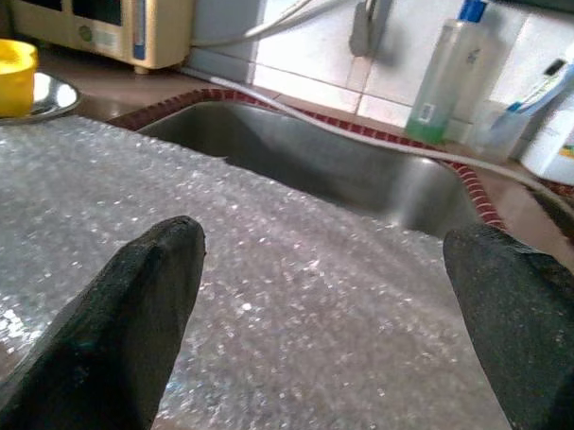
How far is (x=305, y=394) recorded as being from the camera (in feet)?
0.516

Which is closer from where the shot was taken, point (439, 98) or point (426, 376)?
point (426, 376)

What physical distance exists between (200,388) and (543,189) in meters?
0.525

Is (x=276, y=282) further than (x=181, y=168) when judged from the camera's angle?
No

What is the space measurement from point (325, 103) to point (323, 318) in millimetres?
512

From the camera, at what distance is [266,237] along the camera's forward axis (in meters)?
0.223

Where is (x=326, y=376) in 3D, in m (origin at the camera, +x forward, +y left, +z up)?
(0.163, -0.017, -0.069)

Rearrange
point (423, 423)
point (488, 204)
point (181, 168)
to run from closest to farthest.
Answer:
point (423, 423) → point (181, 168) → point (488, 204)

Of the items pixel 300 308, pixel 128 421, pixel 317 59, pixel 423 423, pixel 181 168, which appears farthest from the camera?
pixel 317 59

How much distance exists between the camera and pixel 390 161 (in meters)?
0.559

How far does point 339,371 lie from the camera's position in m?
0.166

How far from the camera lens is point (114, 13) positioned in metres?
0.484

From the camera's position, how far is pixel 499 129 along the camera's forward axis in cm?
52.6

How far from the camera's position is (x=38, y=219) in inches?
8.06

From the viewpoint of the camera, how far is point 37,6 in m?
0.499

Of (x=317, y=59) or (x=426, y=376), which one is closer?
(x=426, y=376)

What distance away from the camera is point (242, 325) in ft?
0.572

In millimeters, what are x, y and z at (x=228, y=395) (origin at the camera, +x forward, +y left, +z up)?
(154, 24, -73)

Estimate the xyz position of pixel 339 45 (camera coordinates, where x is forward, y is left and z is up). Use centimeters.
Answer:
(58.9, -8.1, 26.5)

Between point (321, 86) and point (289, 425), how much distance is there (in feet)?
1.841

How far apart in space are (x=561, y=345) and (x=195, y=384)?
13.3 centimetres

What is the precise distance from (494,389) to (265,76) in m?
0.625

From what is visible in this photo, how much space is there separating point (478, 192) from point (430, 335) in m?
0.314
